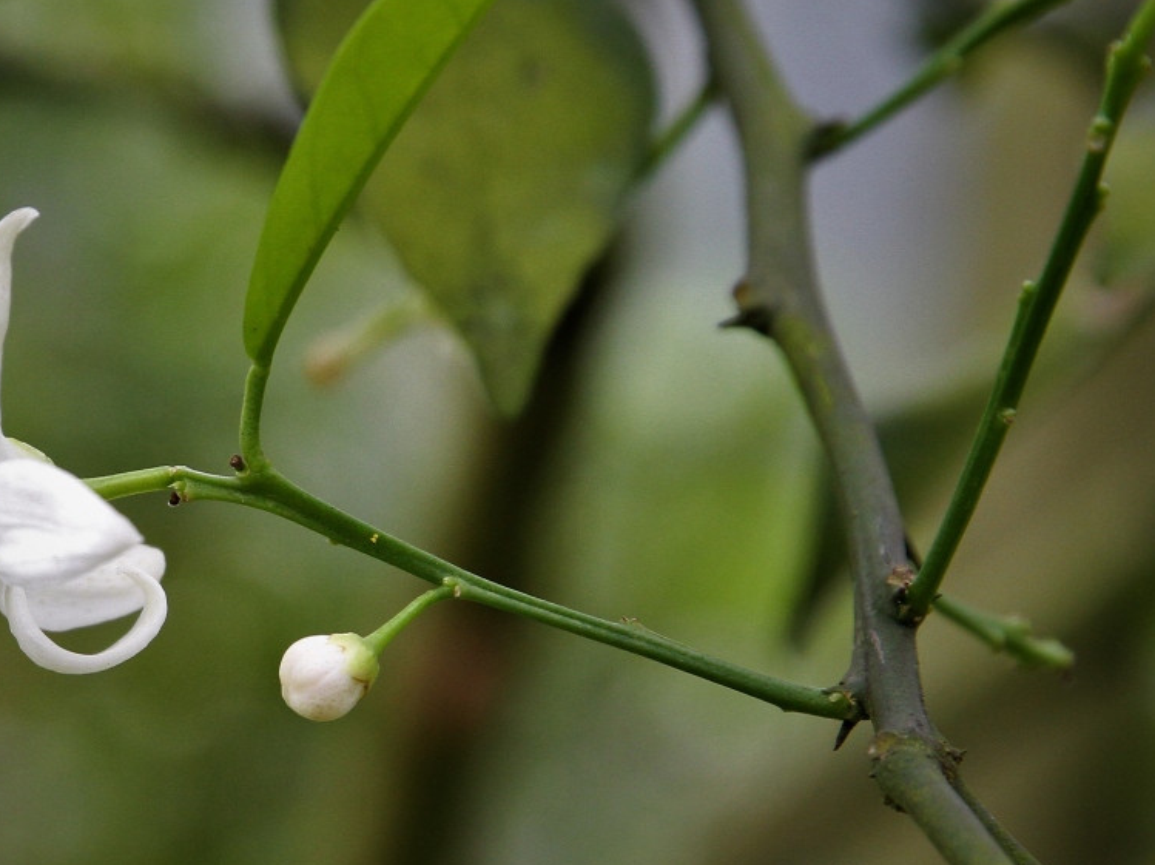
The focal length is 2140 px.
### How long do you think the thin green stem at (469, 585) is? In centimeters, please. Tell me briefly.
5.0 cm.

### distance camera the thin green stem at (469, 585)
In centimeters, please. Tell me briefly.
Approximately 13.7 cm.

### Say the depth of the green leaf at (418, 51). In centimeters, please. Tell me briefly.
14.1 cm, roughly.

